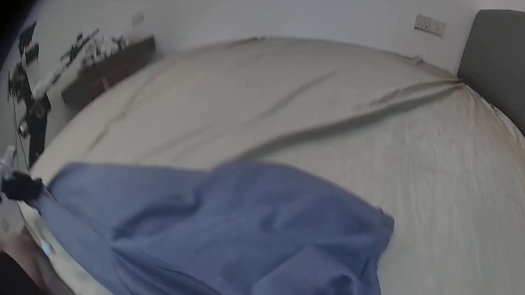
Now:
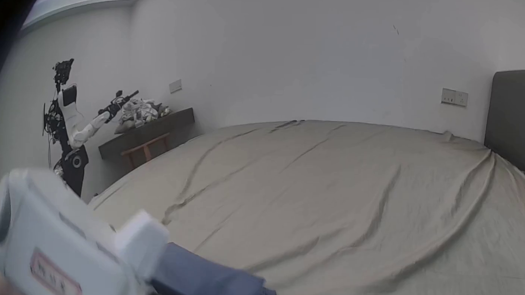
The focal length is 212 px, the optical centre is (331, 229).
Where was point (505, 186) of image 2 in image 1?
[460, 104]
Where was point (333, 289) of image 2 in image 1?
[210, 155]
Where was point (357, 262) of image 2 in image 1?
[244, 133]
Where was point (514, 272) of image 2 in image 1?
[435, 164]
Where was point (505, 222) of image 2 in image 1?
[442, 125]
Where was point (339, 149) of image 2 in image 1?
[284, 57]
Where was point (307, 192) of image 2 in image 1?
[230, 87]
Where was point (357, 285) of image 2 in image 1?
[233, 151]
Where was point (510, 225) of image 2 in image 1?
[449, 129]
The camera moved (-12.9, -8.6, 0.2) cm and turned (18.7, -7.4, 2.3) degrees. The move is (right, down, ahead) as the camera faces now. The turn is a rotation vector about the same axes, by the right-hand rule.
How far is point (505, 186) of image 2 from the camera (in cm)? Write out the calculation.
In image 1: (460, 104)
Lens distortion: too large to triangulate
Estimated depth ≈ 54.1 cm
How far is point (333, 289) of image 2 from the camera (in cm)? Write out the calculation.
In image 1: (210, 155)
Lens distortion: too large to triangulate
Estimated depth ≈ 27.0 cm
